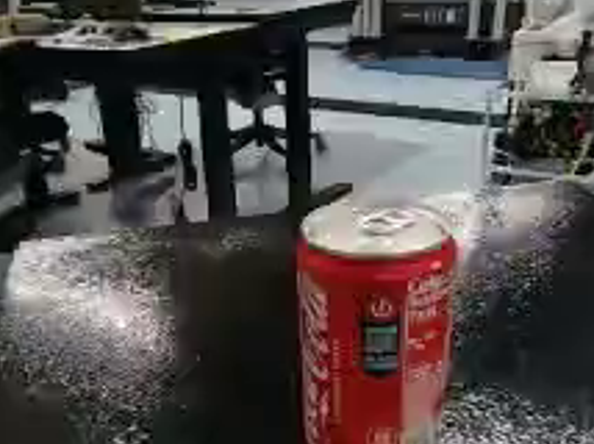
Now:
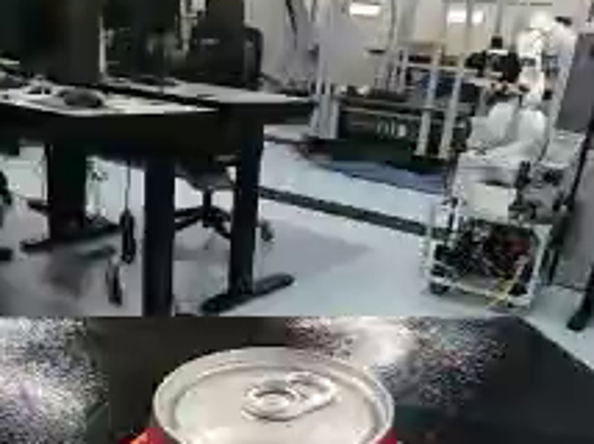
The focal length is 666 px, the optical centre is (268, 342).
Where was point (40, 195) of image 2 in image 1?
[96, 136]
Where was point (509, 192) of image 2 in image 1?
[570, 66]
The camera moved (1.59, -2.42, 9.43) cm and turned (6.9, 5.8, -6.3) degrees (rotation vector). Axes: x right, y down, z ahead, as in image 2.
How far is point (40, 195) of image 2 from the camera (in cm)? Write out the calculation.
Same point in image 1: (96, 136)
Lens distortion: small
Corrected for the turn = (96, 136) rotated by (-6.9, -5.8, 6.3) degrees = (48, 195)
Disparity in x = 48 - 40 = 8 px, too small to triangulate
Depth by eye ≈ 387.0 cm
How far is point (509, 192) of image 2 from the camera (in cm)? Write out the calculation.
Same point in image 1: (570, 66)
Lens distortion: small
Corrected for the turn = (570, 66) rotated by (-6.9, -5.8, 6.3) degrees = (504, 193)
Disparity in x = 504 - 509 = -5 px, too small to triangulate
Depth by eye ≈ 282.5 cm
